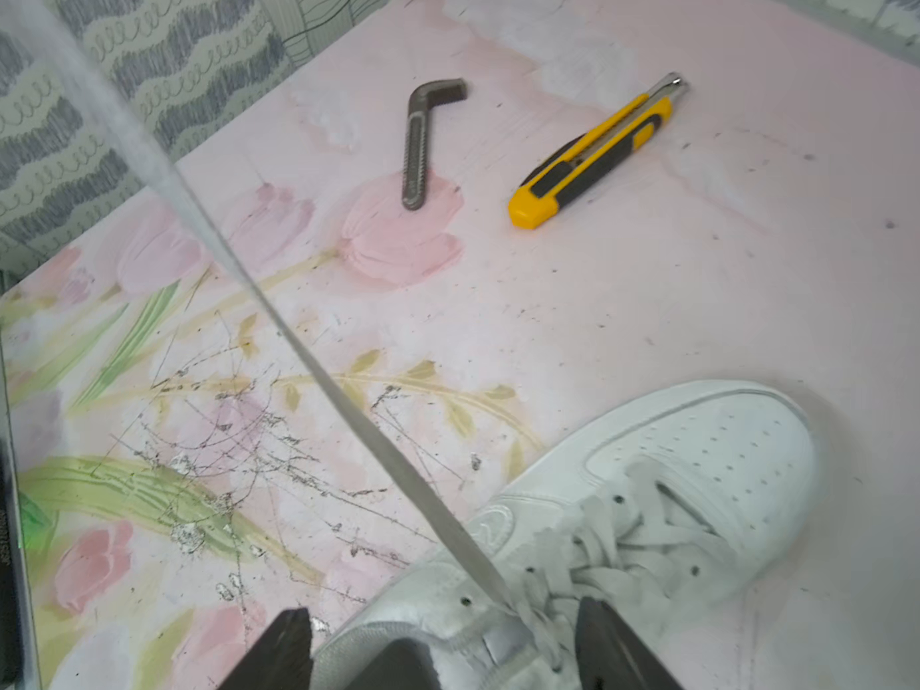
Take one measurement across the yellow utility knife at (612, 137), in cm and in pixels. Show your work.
Real span ≈ 15.9 cm
Edge pixels: (511, 218), (684, 80)
Span in pixels = √((684 − 511)² + (218 − 80)²) = 221 px
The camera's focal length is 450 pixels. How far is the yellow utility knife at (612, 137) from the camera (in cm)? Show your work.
Distance from the camera = focal length × real span ÷ span in pixels = 450 × 15.9 ÷ 221 = 32.4 cm
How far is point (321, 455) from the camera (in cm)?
30.6
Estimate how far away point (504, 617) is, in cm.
15.3
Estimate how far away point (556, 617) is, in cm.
15.2
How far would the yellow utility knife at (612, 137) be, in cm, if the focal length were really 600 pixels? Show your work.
Distance from the camera = focal length × real span ÷ span in pixels = 600 × 15.9 ÷ 221 = 43.2 cm
